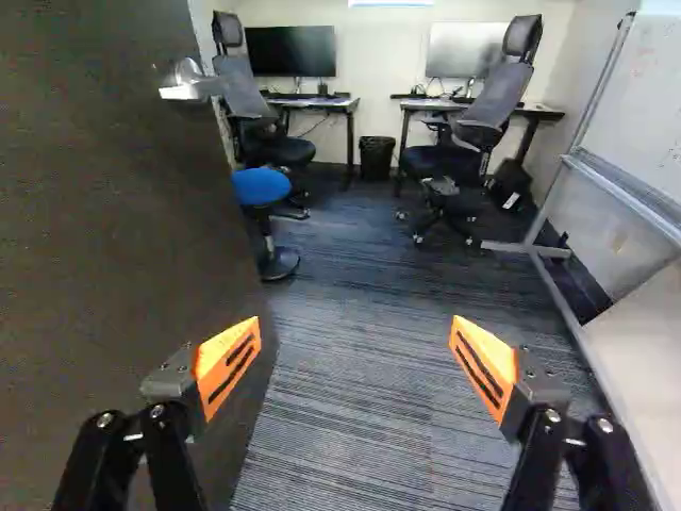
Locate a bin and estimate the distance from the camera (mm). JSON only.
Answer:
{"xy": [375, 159], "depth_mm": 2600}

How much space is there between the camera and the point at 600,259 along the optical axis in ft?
4.473

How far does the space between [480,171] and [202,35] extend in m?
2.407

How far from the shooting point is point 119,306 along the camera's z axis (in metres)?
0.396

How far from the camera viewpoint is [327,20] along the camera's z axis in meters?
2.173

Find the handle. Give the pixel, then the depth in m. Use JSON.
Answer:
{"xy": [186, 85], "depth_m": 0.436}

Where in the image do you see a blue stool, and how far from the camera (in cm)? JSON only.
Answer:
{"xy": [262, 187], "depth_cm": 116.5}

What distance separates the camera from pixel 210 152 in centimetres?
60.4

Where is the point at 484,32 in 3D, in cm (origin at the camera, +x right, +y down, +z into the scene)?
(105.5, -183.6, 194.1)

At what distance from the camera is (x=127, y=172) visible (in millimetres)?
397

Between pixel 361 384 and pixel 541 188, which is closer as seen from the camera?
pixel 361 384

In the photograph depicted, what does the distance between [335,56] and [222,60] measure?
1.066 m

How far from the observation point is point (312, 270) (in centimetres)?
157.1

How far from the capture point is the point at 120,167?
385 mm

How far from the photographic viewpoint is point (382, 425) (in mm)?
910

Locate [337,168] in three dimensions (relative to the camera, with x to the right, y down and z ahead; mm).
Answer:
(-147, -1146, 2977)

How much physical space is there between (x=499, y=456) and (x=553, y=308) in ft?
2.860

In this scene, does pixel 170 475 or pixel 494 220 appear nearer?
pixel 170 475

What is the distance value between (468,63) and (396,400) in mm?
2609

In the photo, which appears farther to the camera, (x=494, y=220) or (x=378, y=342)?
(x=494, y=220)
